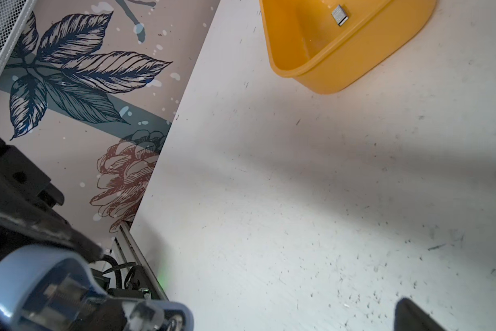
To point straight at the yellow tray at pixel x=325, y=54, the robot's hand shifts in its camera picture up.
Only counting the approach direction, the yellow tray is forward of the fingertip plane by 18.5 centimetres.
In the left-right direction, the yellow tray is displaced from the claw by 6.1 centimetres to the right.
